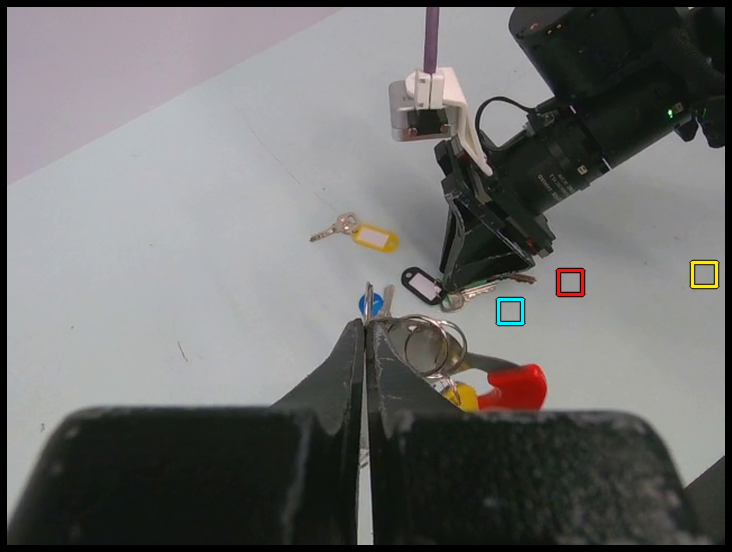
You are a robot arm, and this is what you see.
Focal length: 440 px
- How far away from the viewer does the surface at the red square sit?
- Seen from the camera, the surface at the red square lies at a depth of 376mm.
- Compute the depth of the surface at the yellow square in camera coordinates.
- The depth of the surface at the yellow square is 360mm.
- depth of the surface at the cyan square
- Relative to the camera, the surface at the cyan square sits at a depth of 372mm.
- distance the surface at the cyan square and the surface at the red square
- The distance from the surface at the cyan square to the surface at the red square is 59mm.
